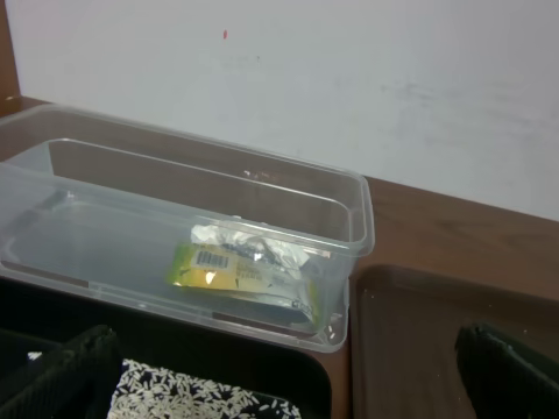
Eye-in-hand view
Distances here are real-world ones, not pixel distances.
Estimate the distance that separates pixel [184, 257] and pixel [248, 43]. 387 mm.
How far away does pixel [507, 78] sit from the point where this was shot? 527 mm.
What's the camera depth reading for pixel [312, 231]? 397 mm.
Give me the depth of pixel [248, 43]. 560 mm.
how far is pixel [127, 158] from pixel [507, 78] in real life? 516 mm.
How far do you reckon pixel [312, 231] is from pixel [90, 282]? 213 mm.
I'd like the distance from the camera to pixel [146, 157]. 389 mm.
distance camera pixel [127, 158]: 393 mm.
